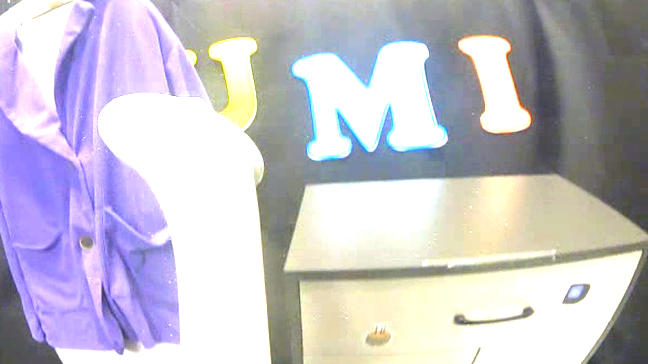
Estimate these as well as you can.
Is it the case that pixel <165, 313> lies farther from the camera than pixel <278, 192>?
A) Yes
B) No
B
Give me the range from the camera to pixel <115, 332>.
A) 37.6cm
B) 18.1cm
A
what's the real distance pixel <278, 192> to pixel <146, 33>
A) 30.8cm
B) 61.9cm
B
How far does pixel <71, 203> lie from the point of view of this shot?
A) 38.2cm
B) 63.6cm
A
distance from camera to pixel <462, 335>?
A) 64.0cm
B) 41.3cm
B
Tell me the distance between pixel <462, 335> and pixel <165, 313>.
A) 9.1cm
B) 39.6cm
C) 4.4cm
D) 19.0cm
B
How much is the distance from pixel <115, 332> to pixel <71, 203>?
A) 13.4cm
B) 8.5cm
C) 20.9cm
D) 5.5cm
C
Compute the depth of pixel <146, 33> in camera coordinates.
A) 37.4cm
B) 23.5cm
A
